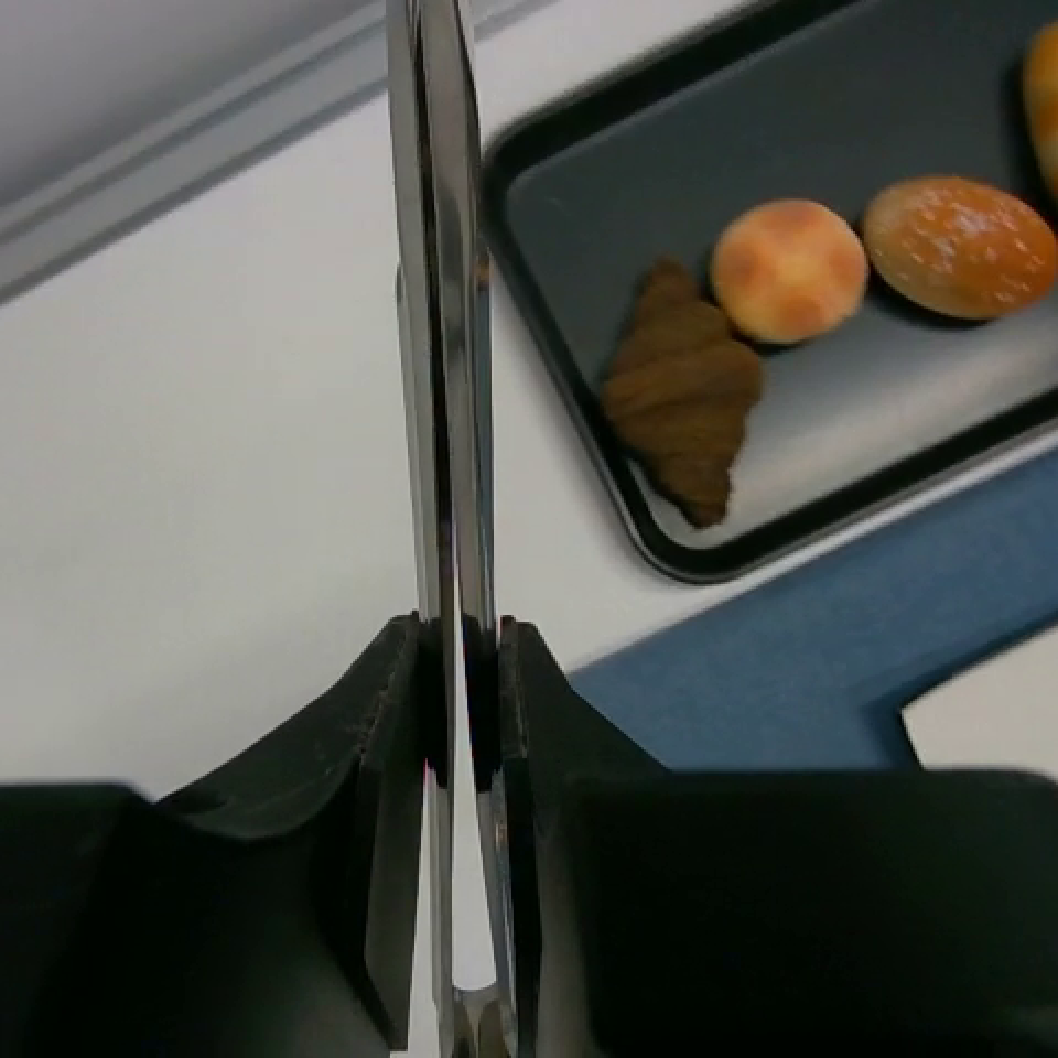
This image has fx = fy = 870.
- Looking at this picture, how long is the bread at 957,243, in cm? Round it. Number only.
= 8
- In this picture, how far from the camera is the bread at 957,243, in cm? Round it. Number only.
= 36
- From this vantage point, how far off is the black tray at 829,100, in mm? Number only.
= 414
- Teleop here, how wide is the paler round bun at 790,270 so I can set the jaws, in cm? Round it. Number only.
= 6
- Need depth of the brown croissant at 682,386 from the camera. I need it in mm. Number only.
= 367
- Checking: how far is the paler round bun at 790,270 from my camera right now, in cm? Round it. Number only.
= 38
